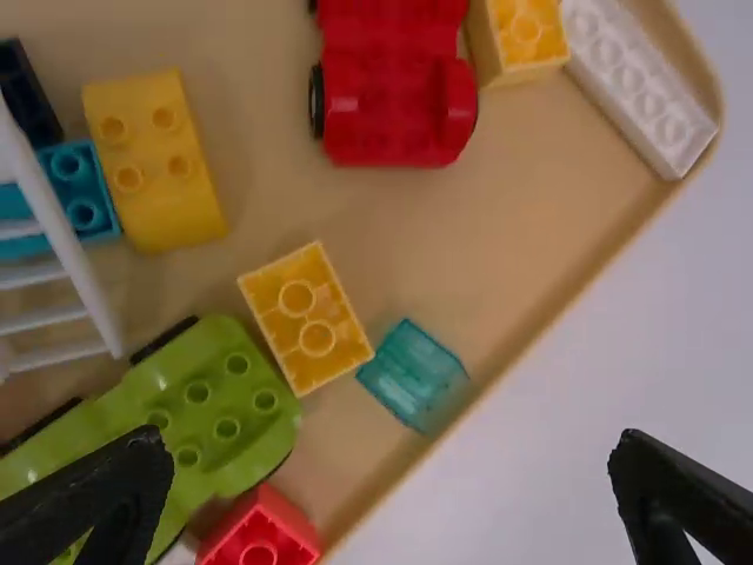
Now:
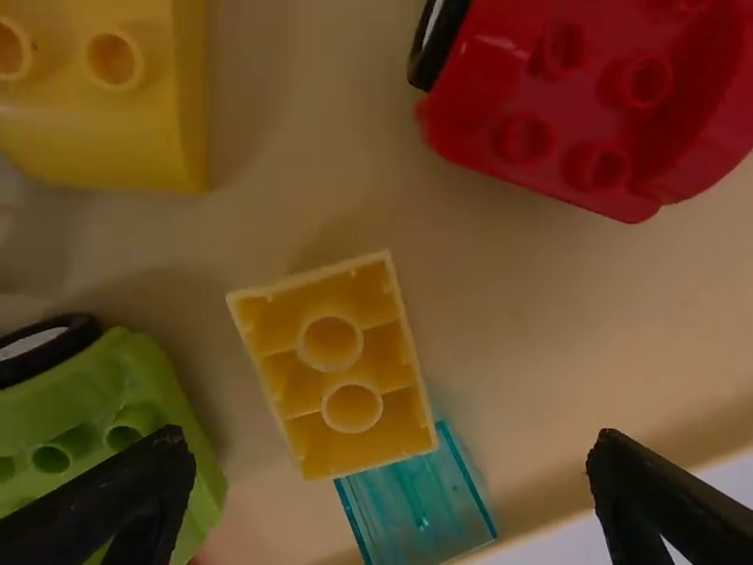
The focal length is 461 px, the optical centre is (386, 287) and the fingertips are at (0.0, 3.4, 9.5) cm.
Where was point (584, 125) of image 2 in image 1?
[401, 127]
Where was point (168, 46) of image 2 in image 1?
[198, 152]
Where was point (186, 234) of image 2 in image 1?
[224, 260]
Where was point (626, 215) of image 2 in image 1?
[441, 163]
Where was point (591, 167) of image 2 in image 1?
[413, 143]
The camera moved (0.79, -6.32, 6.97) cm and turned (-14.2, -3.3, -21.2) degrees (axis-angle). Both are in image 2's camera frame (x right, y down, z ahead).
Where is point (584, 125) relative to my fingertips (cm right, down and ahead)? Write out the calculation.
Match in image 1: (401, 127)
Lens distortion: small
Corrected for the turn = (401, 127) rotated by (14.2, 3.3, 21.2) degrees = (518, 9)
Shift in y = 9 − 125 = -116 px
Pixels from centre = 9 − 287 = -278 px
Depth = (focal length × move down − pixels from centre × move ahead) ÷ shift = (461 × (-6.32) − (-278) × 6.97) ÷ (-116) = (-2913.52 − (-1937.66)) ÷ (-116) = -975.86 ÷ (-116) = 8.4 cm
Right of the camera = (x − centre x) × depth ÷ focal length = (584 − 386) × 8.4 ÷ 461 = 3.6 cm
Down from the camera = (y − centre y) × depth ÷ focal length = (125 − 287) × 8.4 ÷ 461 = -3.0 cm
Offset = (right, down, depth) − fingertips = (3.6, -3.0, 8.4) − (0.0, 3.4, 9.5) = (3.6, -6.4, -1.1) cm
Would closing now pinch that exact spot? no
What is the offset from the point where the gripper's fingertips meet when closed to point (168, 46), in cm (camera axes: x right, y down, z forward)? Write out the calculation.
Match in image 1: (198, 152)
Lens distortion: small
Corrected for the turn = (198, 152) rotated by (14.2, 3.3, 21.2) degrees = (296, -42)
Shift in x = 296 − 168 = 128 px
Pixels from centre = 296 − 386 = -90 px
Depth = (focal length × move right − pixels from centre × move ahead) ÷ shift = (461 × 0.79 − (-90) × 6.97) ÷ 128 = (364.19 − (-627.3)) ÷ 128 = 991.49 ÷ 128 = 7.7 cm
Right of the camera = (x − centre x) × depth ÷ focal length = (168 − 386) × 7.7 ÷ 461 = -3.6 cm
Down from the camera = (y − centre y) × depth ÷ focal length = (46 − 287) × 7.7 ÷ 461 = -4.0 cm
Offset = (right, down, depth) − fingertips = (-3.6, -4.0, 7.7) − (0.0, 3.4, 9.5) = (-3.6, -7.4, -1.8) cm
Would closing now pinch that exact spot? no
